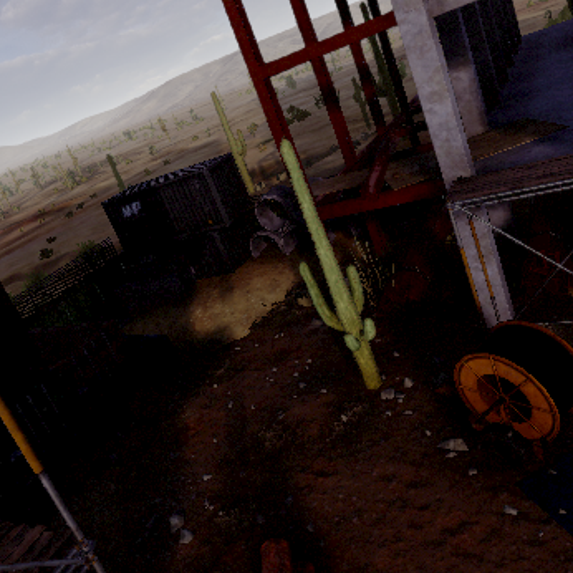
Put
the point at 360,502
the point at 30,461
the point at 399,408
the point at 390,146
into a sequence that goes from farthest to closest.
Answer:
the point at 390,146 → the point at 399,408 → the point at 360,502 → the point at 30,461

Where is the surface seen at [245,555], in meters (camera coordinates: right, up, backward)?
(-0.79, -4.85, -10.19)

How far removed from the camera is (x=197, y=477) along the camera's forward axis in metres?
12.6

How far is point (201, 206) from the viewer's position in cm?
2216

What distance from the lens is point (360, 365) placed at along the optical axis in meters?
13.0

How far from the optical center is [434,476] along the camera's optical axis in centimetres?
1038

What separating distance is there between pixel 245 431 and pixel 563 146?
9.99 metres

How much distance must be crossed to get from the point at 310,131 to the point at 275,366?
2617 inches

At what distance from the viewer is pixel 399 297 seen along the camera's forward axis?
1534cm

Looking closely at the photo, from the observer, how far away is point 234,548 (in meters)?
10.5

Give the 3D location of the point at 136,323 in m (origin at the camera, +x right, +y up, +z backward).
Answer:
(-6.43, -1.49, -22.35)

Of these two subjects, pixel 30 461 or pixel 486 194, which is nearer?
pixel 30 461

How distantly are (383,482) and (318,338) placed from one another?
20.4 feet

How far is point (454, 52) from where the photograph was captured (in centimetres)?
1448

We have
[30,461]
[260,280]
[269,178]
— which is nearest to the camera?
[30,461]

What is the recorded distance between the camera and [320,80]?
646 inches

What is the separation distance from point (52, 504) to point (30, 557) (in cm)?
946

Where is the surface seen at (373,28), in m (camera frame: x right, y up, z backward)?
(1.90, 5.73, -11.37)

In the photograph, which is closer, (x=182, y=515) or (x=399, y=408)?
(x=182, y=515)

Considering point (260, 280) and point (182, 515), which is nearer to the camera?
point (182, 515)

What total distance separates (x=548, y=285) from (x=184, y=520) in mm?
10361

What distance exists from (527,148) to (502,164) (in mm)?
1024

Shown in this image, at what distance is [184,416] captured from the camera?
47.6 feet
